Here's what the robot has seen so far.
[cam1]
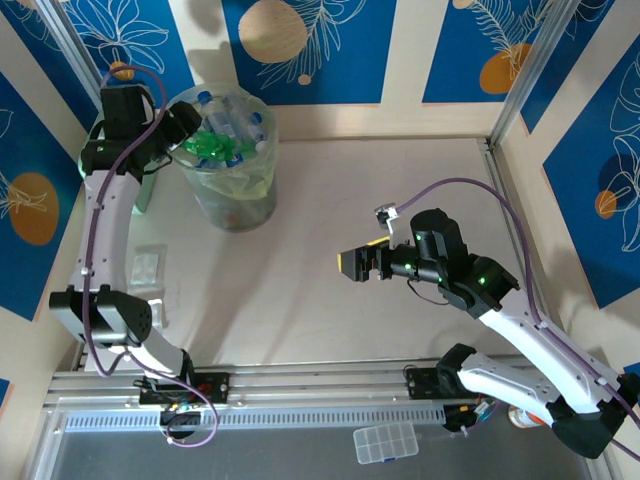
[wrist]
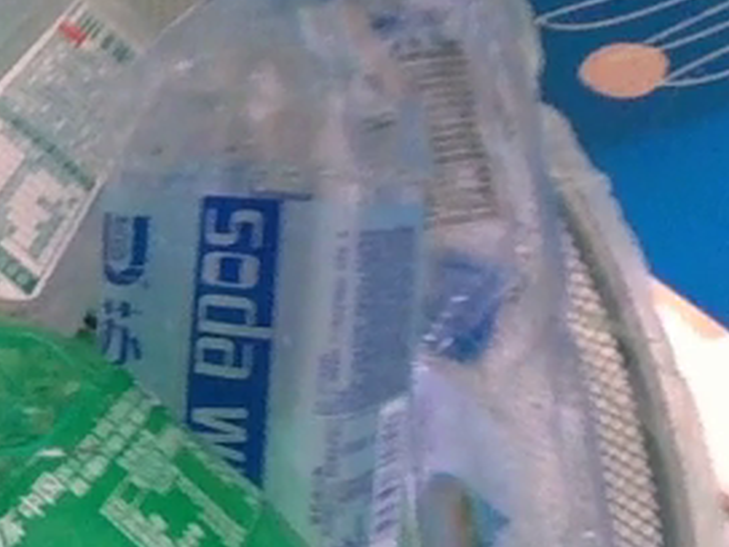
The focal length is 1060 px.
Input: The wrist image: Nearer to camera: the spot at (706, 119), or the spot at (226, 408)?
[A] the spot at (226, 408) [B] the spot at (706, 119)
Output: A
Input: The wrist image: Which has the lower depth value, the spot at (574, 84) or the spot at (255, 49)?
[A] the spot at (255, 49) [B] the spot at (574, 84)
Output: A
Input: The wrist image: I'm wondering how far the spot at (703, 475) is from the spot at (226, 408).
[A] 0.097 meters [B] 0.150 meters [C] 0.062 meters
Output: B
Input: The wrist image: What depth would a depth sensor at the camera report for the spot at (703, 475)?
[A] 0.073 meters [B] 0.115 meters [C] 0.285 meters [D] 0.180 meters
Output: C
